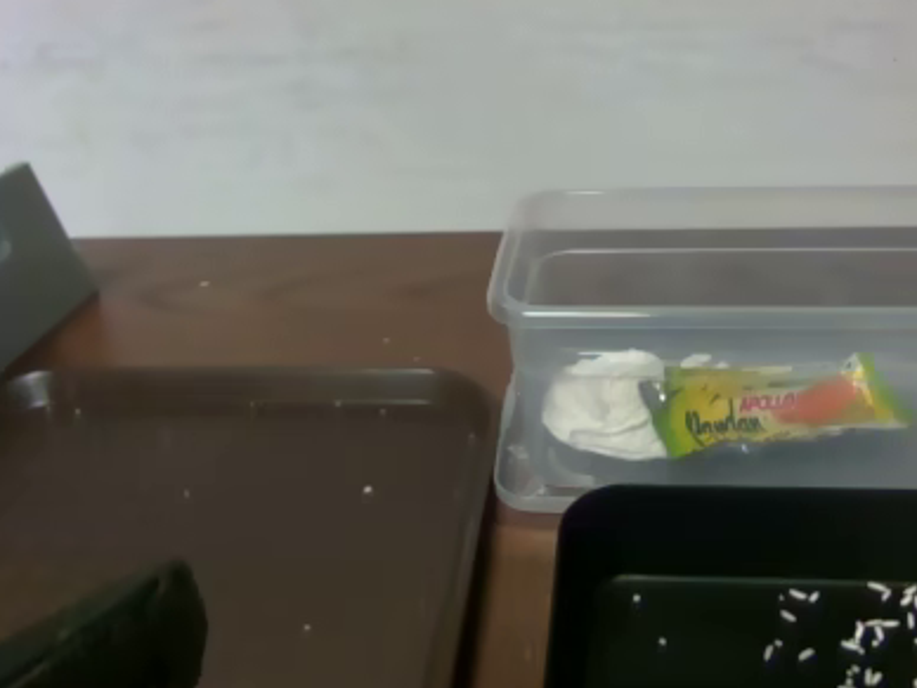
In the photo, the black tray at column 658, row 663 is found to the right of the gripper.
The black tray at column 658, row 663 lies ahead of the gripper tips, along the gripper axis, by 13.2 cm.
